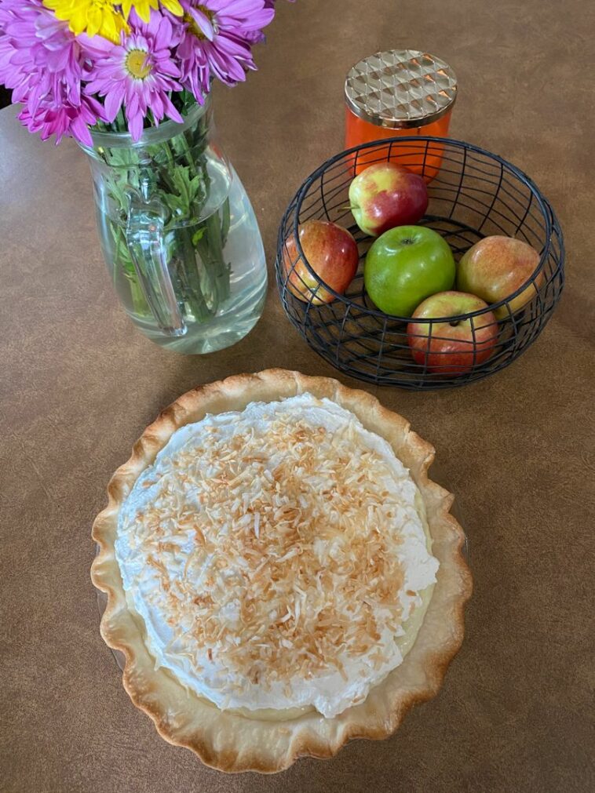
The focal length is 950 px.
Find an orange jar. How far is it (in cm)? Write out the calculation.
Pixel: (399, 107)
Edges: (399, 164), (400, 50)
Apparent size = √((400 − 399)² + (164 − 50)²) = 114 px
Actual size ≈ 9.6 cm
Distance from the camera = focal length × actual size ÷ apparent size = 950 × 9.6 ÷ 114 = 80.0 cm
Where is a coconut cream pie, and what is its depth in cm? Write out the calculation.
Pixel: (279, 570)
Edges: (276, 770), (279, 370)
Apparent size = √((279 − 276)² + (770 − 370)²) = 400 px
Actual size ≈ 26.6 cm
Distance from the camera = focal length × actual size ÷ apparent size = 950 × 26.6 ÷ 400 = 63.2 cm
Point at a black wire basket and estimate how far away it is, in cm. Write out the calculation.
Pixel: (461, 222)
Edges: (290, 317), (549, 205)
Apparent size = √((549 − 290)² + (317 − 205)²) = 282 px
Actual size ≈ 23.4 cm
Distance from the camera = focal length × actual size ÷ apparent size = 950 × 23.4 ÷ 282 = 78.8 cm
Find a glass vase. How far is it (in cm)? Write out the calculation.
Pixel: (177, 233)
Edges: (144, 131), (216, 347)
Apparent size = √((216 − 144)² + (347 − 131)²) = 228 px
Actual size ≈ 16.1 cm
Distance from the camera = focal length × actual size ÷ apparent size = 950 × 16.1 ÷ 228 = 67.1 cm
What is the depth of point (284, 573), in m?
0.62
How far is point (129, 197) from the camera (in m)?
0.62
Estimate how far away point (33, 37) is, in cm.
50.0
